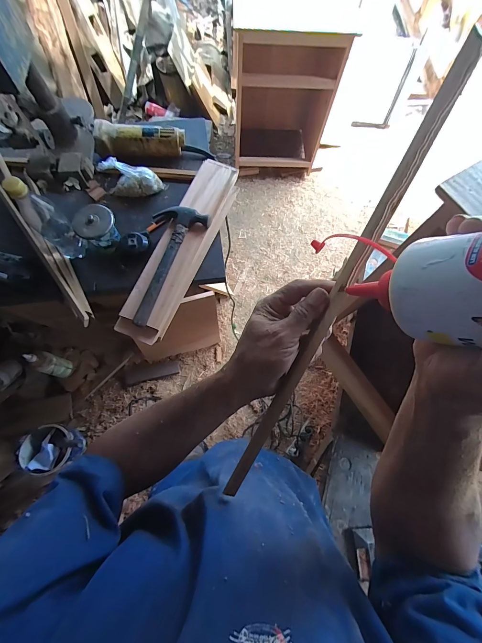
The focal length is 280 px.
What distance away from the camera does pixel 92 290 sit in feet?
2.132

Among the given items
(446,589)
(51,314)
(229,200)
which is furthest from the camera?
(51,314)

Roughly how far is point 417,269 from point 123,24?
7.331 feet

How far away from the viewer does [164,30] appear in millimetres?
1616

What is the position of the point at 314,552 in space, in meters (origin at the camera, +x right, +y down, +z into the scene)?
(0.079, 0.248, 0.304)

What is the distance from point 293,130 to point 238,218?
0.863 metres

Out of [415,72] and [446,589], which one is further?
[415,72]

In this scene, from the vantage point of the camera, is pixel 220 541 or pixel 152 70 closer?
pixel 220 541

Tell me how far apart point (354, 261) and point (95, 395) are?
58.21 inches

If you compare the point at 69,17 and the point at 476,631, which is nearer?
the point at 476,631

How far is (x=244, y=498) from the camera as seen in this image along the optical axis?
35.0 centimetres

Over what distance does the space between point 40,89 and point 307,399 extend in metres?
1.393

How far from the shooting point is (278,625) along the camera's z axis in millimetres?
215

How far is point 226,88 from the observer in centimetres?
188.4

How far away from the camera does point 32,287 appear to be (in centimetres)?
69.8

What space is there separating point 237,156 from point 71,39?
41.30 inches

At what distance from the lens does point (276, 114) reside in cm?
189.9

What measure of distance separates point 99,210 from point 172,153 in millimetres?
282

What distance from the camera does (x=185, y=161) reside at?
2.481ft

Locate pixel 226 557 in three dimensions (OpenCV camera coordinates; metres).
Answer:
(-0.013, 0.217, 0.261)

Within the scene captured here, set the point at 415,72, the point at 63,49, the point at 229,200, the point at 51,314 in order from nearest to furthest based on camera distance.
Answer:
1. the point at 229,200
2. the point at 51,314
3. the point at 63,49
4. the point at 415,72

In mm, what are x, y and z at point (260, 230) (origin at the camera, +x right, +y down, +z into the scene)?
(117, -549, 1705)

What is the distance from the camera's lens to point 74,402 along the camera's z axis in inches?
54.11
